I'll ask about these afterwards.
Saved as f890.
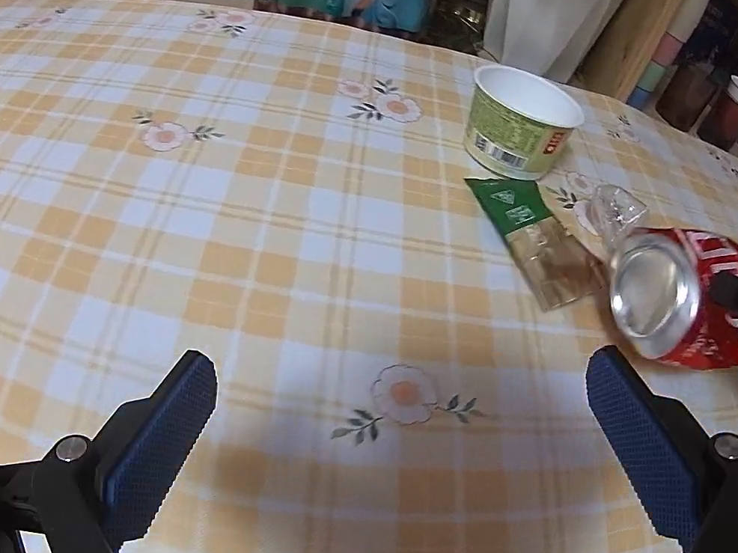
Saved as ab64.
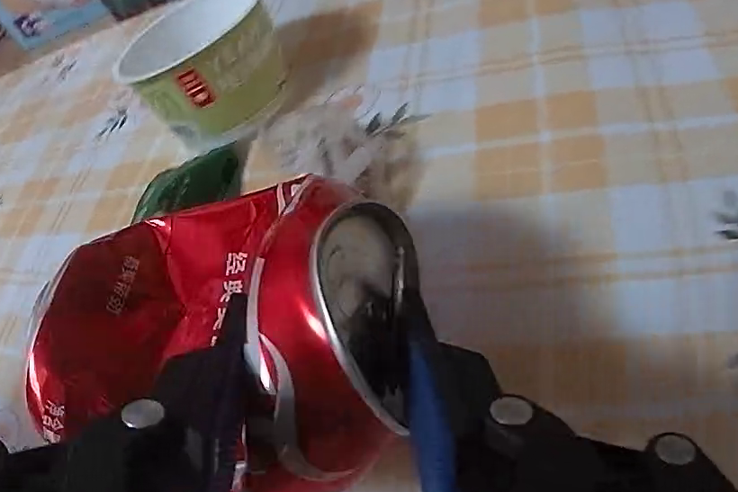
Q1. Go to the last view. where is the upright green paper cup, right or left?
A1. left

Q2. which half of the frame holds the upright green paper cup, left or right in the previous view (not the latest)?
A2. right

